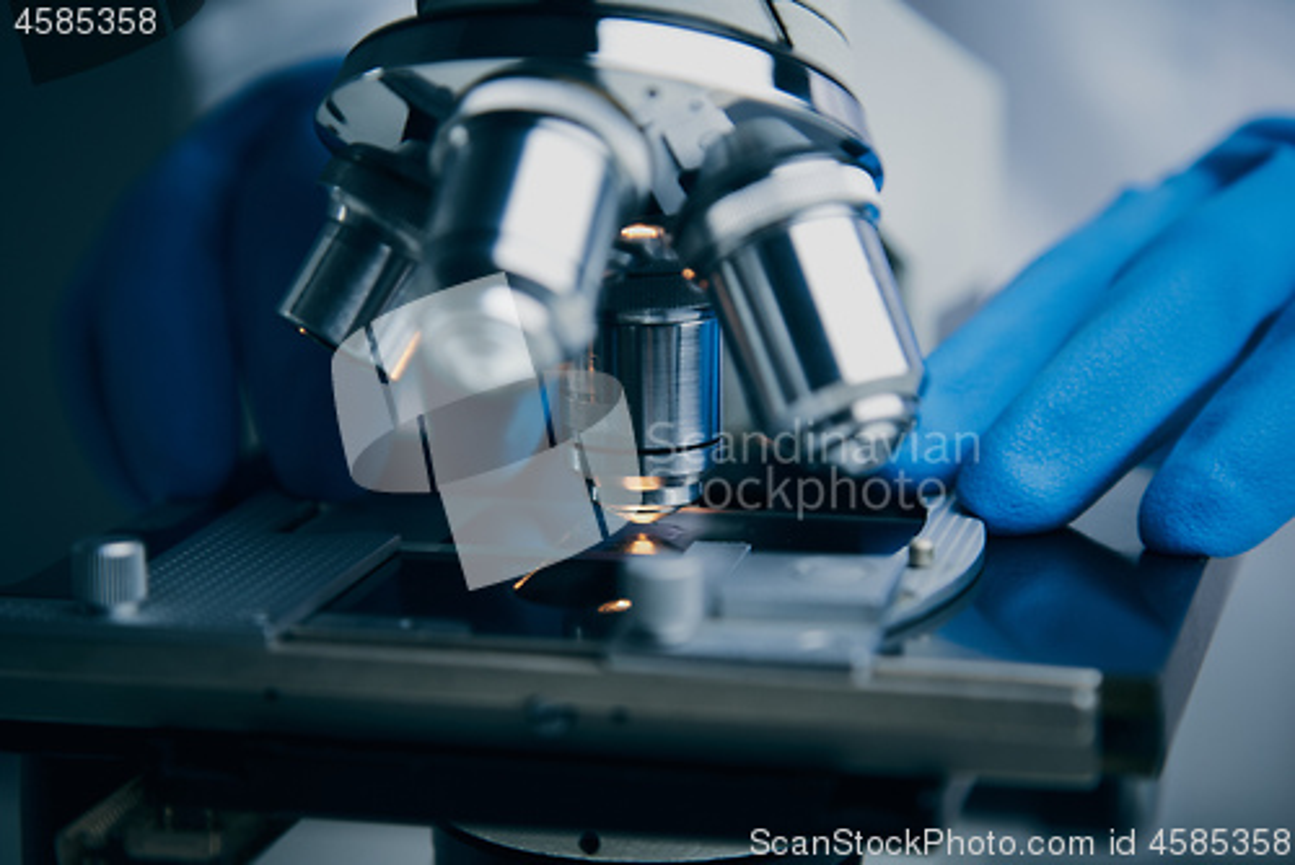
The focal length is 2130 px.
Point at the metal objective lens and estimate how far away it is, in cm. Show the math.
Pixel: (806, 296)
Edge pixels: (742, 128), (871, 470)
Span in pixels = √((871 - 742)² + (470 - 128)²) = 366 px
Real span ≈ 4.2 cm
Depth = focal length × real span / span in pixels = 2130 × 4.2 / 366 = 24.4 cm
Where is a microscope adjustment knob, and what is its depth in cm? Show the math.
Pixel: (110, 573)
Edge pixels: (94, 537), (125, 615)
Span in pixels = √((125 - 94)² + (615 - 537)²) = 84 px
Real span ≈ 1.0 cm
Depth = focal length × real span / span in pixels = 2130 × 1.0 / 84 = 25.4 cm
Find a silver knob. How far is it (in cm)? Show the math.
Pixel: (664, 599)
Edge pixels: (651, 558), (677, 643)
Span in pixels = √((677 - 651)² + (643 - 558)²) = 89 px
Real span ≈ 1.0 cm
Depth = focal length × real span / span in pixels = 2130 × 1.0 / 89 = 23.9 cm
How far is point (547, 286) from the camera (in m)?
0.228
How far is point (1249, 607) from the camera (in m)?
0.384
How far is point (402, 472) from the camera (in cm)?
33.3
